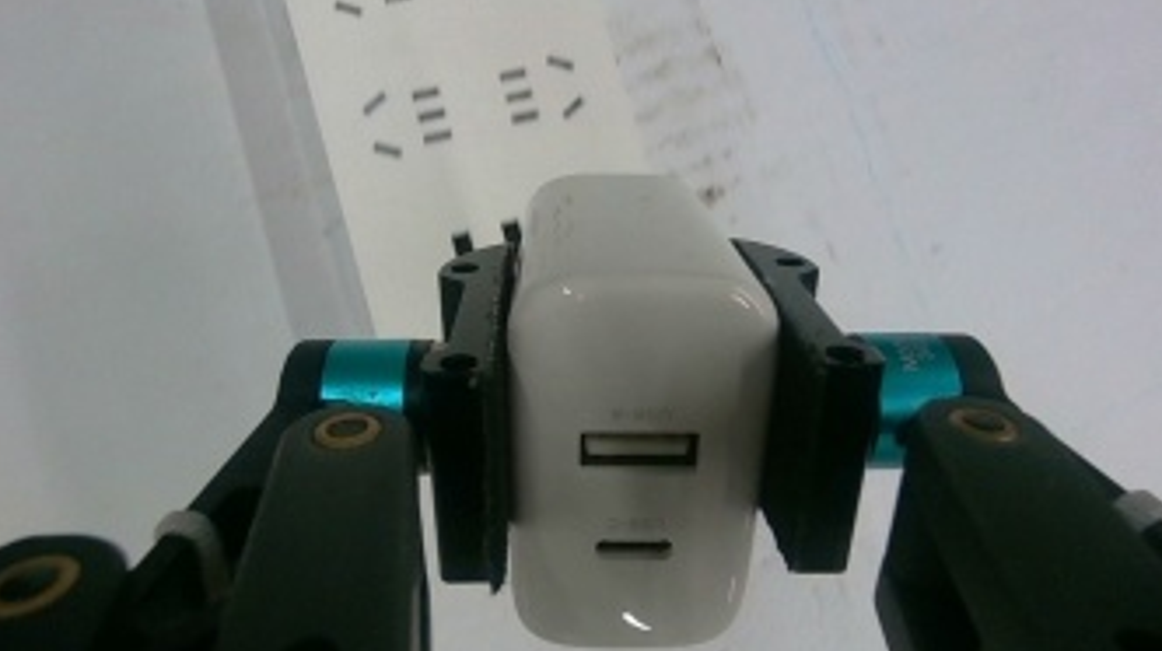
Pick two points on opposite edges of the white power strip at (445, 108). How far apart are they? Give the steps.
Physical span ≈ 8.3 cm
Opposite edges: (325, 140), (612, 64)
Span in pixels = √((612 - 325)² + (140 - 64)²) = 297 px
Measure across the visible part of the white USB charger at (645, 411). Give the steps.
Physical span ≈ 3.0 cm
Opposite edges: (516, 411), (768, 411)
Span in pixels = 768 - 516 = 252 px
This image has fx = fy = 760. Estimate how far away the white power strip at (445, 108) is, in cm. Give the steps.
Depth = focal length · physical span / span in pixels = 760 · 8.3 / 297 = 21.2 cm
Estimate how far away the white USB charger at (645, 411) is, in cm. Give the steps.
Depth = focal length · physical span / span in pixels = 760 · 3.0 / 252 = 9.0 cm
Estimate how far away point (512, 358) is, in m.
0.091
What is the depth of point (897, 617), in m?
0.076
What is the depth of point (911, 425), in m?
0.077
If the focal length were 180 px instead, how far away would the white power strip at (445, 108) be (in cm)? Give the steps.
Depth = focal length · physical span / span in pixels = 180 · 8.3 / 297 = 5.0 cm
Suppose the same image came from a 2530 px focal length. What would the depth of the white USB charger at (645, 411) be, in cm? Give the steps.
Depth = focal length · physical span / span in pixels = 2530 · 3.0 / 252 = 30.1 cm
